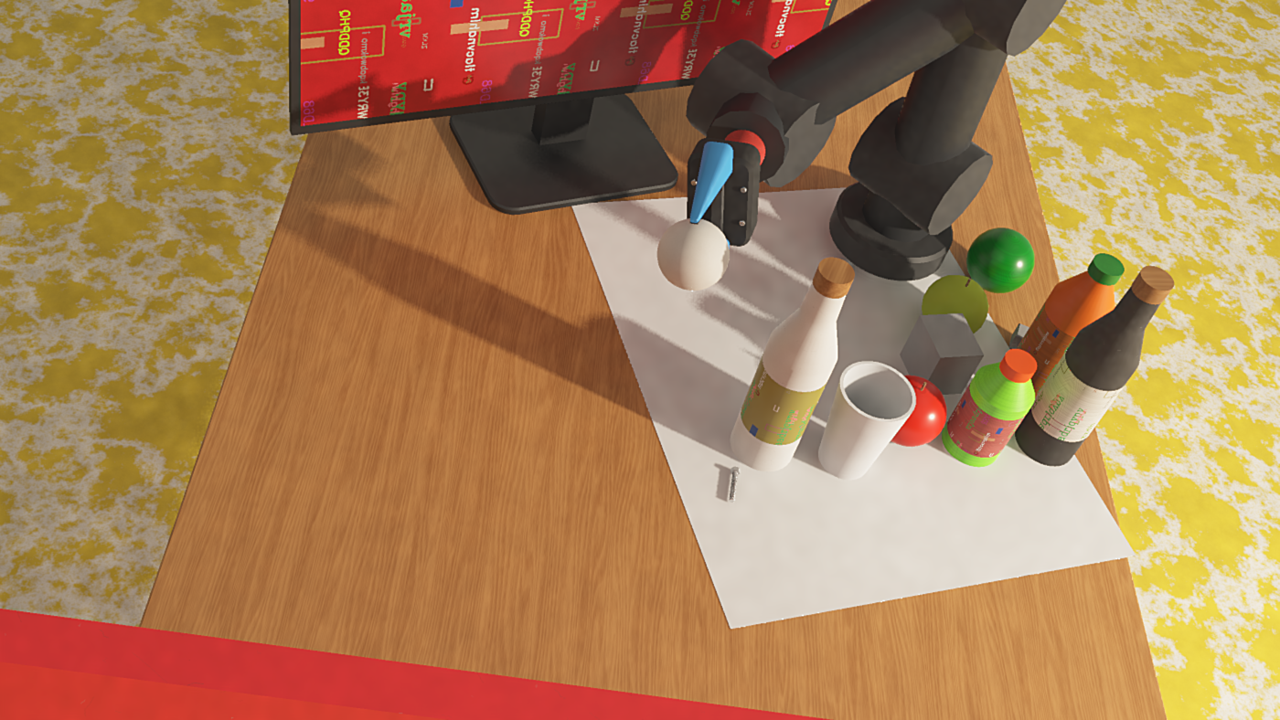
1. Is it the case that the block at <943, 352> is closer to the camera than the surface at <1053, 212>?
Yes
2. Can you tell if the bolt at <733, 484> is more than 300 centimetres away from the camera?
No
3. What depth does the camera see the ball at <1000, 260> at? Measure in centimetres.
136 centimetres
